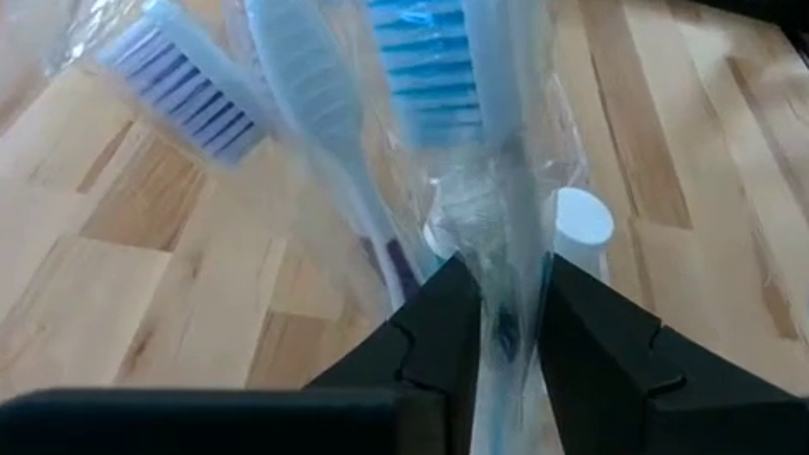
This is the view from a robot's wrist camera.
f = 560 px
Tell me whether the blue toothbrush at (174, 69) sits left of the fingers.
Yes
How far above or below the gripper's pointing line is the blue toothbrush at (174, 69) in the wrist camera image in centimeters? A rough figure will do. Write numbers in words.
Up: four centimetres
